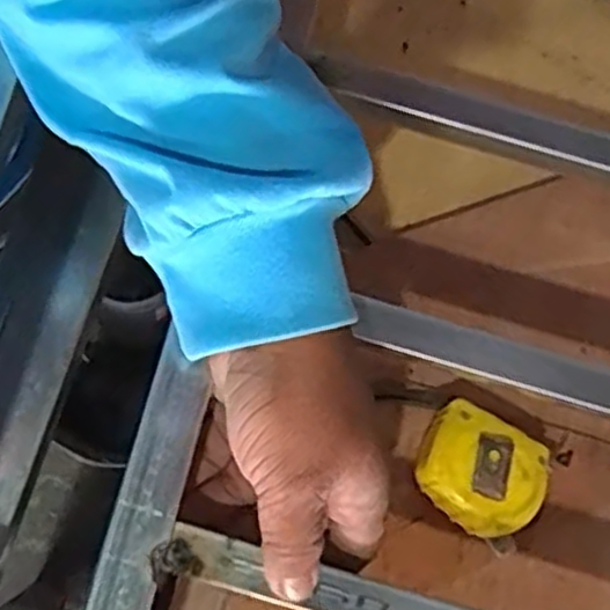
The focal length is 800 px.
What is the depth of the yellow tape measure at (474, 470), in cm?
44.3
